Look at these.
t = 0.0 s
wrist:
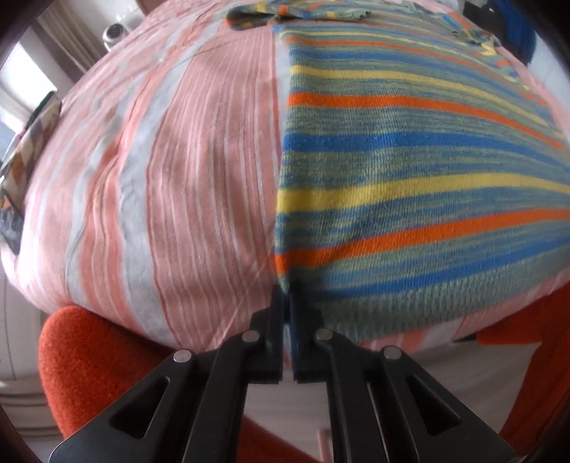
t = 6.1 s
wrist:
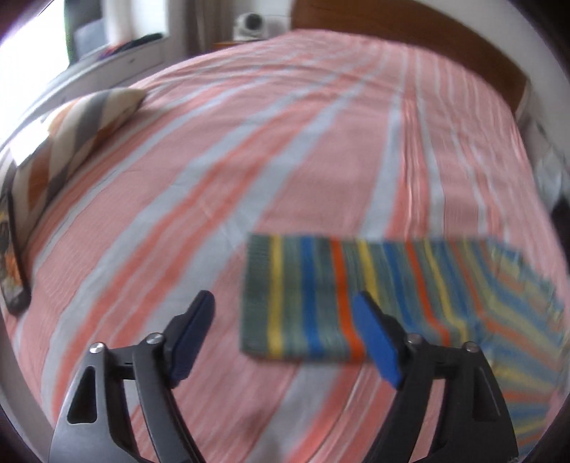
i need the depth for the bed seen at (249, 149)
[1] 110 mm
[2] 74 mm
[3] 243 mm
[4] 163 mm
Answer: [3] 243 mm
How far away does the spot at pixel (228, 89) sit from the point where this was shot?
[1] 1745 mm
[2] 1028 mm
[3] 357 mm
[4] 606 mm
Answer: [3] 357 mm
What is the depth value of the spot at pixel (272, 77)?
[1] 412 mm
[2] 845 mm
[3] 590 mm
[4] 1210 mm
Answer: [1] 412 mm
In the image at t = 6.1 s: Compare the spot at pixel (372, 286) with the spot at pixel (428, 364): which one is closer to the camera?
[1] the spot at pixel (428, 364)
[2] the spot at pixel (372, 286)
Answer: [1] the spot at pixel (428, 364)
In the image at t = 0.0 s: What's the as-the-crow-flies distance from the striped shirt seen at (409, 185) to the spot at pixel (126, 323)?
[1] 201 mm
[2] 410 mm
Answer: [1] 201 mm
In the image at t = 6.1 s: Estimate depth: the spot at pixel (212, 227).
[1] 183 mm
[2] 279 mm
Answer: [1] 183 mm
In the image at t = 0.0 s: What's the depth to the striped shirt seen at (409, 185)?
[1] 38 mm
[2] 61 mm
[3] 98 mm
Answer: [3] 98 mm
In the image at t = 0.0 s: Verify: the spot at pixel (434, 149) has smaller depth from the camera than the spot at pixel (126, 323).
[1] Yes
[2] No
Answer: [1] Yes
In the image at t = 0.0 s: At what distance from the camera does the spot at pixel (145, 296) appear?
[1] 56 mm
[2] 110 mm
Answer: [2] 110 mm
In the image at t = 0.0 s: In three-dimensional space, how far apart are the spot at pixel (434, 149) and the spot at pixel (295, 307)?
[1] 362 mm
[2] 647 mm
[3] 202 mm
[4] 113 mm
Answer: [4] 113 mm
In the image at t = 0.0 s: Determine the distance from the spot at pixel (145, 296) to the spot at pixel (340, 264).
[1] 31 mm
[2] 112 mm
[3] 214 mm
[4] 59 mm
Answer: [2] 112 mm
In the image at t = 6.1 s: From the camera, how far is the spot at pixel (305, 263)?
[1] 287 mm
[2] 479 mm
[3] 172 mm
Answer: [3] 172 mm
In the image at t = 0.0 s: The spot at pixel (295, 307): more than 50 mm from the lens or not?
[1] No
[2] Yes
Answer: [2] Yes
